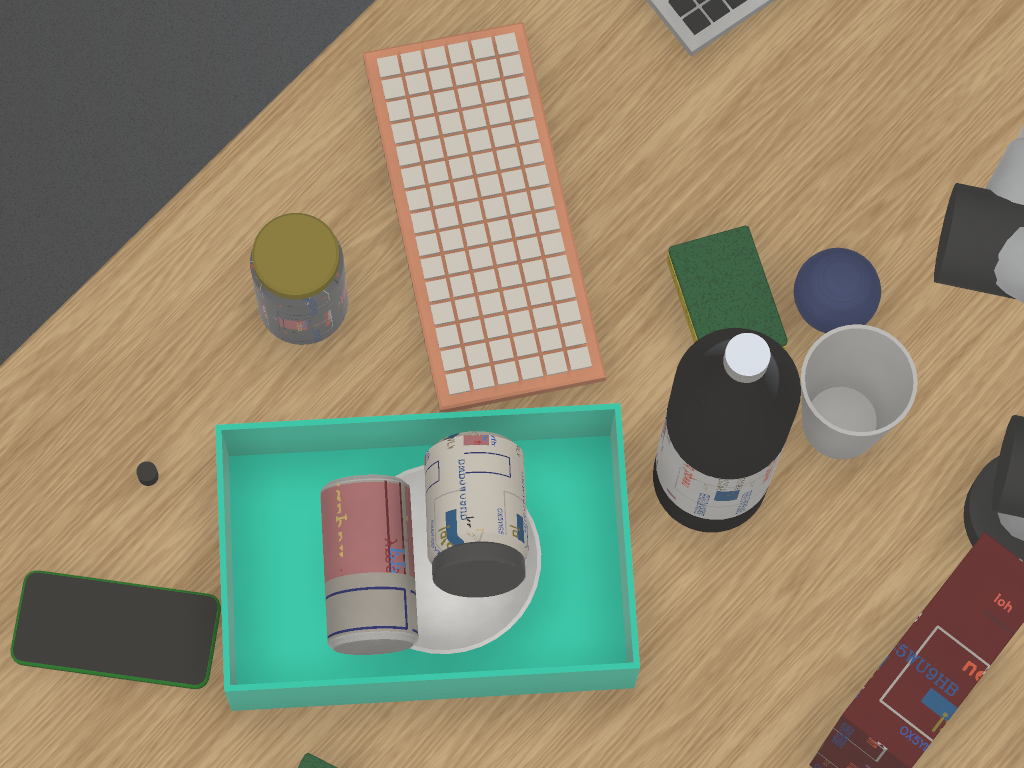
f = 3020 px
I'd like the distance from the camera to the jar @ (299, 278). 221 cm.
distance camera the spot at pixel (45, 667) 224 cm.
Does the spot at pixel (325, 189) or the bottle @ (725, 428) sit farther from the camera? The spot at pixel (325, 189).
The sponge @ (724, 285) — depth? 231 cm.
